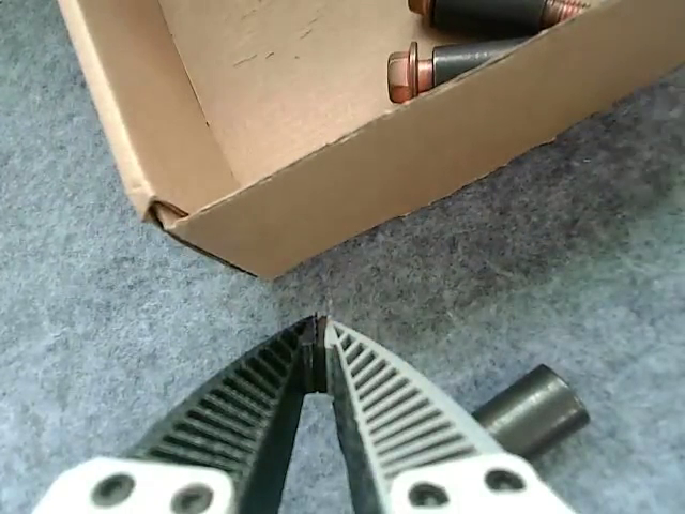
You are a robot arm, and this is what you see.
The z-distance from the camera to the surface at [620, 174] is 146 mm.
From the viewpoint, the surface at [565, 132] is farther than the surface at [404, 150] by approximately 35 mm.
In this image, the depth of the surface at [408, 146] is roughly 117 mm.
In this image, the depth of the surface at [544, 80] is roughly 117 mm.
